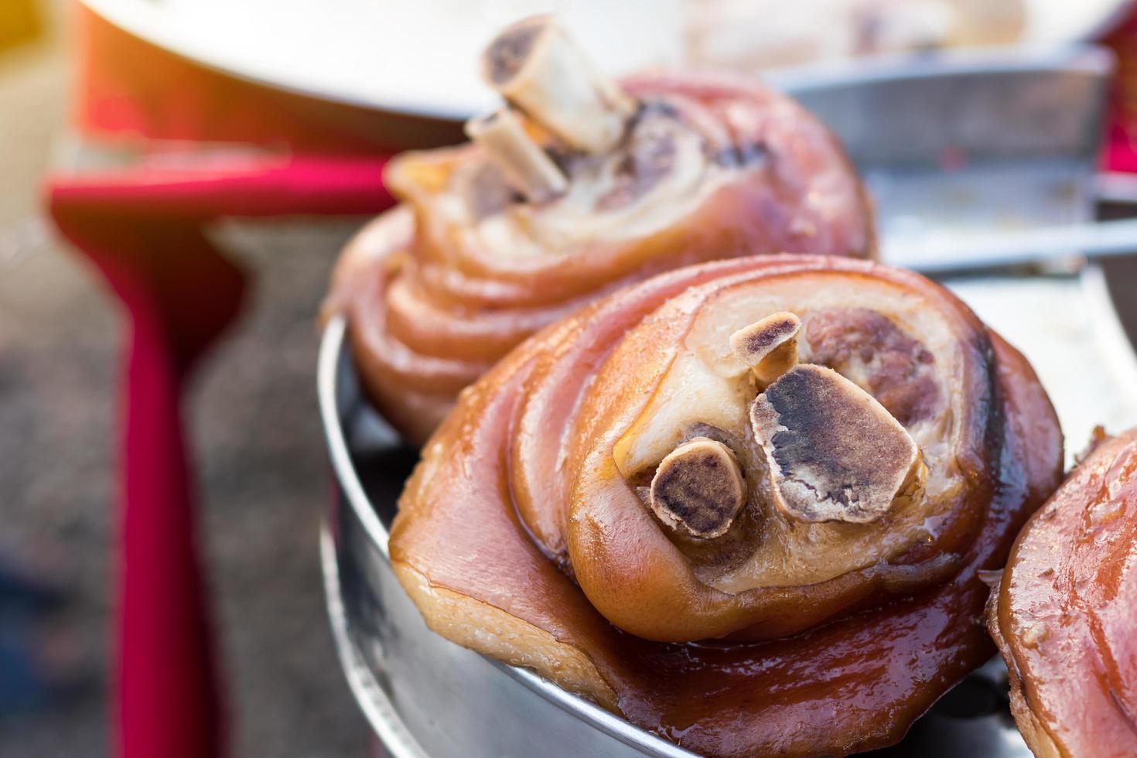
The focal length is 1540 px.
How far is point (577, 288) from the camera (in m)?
0.406
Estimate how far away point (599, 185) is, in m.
0.425
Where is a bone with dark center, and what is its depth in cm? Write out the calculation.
Position in the image: (832, 448)
Edges: (762, 394), (909, 498)
Span in the image = sqrt((909 - 762)^2 + (498 - 394)^2) = 180 px
Actual span ≈ 3.6 cm
Distance = focal length * actual span / span in the image = 1540 * 3.6 / 180 = 30.8 cm
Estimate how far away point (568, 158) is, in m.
0.433
